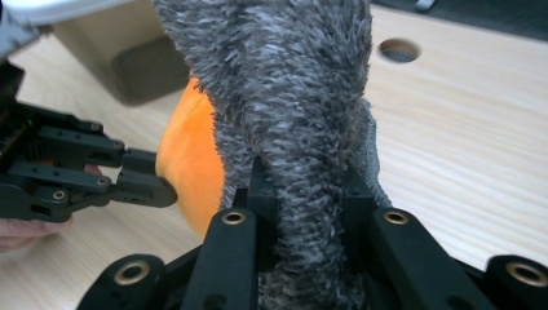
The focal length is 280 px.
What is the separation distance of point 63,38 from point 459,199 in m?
0.37

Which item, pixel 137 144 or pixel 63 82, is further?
pixel 63 82

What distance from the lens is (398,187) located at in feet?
0.81

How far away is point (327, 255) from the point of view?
0.08 m

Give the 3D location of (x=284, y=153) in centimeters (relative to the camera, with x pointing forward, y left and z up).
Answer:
(7.7, -0.3, 0.0)

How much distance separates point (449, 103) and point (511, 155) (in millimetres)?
75

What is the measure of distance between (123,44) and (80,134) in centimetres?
15.5

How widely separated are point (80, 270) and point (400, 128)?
31.7 centimetres

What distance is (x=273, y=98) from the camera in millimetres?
76

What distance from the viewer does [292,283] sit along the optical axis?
80mm

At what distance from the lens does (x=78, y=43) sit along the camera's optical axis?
25.3 cm

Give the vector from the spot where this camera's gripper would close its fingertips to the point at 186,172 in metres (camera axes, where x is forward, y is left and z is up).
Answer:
(0.055, 0.061, -0.004)

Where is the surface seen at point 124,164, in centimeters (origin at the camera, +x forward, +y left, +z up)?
(19.6, 10.4, -0.7)

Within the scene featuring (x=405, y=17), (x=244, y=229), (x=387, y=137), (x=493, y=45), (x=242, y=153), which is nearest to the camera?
(x=244, y=229)

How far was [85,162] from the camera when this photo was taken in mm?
196

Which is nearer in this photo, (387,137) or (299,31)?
(299,31)

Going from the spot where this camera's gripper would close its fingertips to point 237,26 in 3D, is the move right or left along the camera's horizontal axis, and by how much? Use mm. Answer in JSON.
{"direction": "left", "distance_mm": 19}

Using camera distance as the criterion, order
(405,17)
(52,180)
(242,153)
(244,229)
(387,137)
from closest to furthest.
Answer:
(244,229) < (242,153) < (52,180) < (387,137) < (405,17)

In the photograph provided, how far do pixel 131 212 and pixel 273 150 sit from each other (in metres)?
0.23

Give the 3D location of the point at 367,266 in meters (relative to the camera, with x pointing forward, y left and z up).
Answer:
(0.075, -0.025, -0.030)

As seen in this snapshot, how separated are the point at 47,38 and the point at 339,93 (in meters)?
0.54

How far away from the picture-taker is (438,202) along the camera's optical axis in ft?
0.78

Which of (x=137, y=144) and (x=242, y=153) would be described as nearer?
(x=242, y=153)

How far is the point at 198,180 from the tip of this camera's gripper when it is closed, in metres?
0.07

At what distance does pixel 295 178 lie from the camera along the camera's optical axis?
7.6cm

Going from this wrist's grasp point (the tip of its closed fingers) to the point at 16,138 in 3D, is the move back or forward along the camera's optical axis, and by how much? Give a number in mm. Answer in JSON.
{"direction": "forward", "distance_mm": 51}

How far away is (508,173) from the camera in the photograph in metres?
0.25
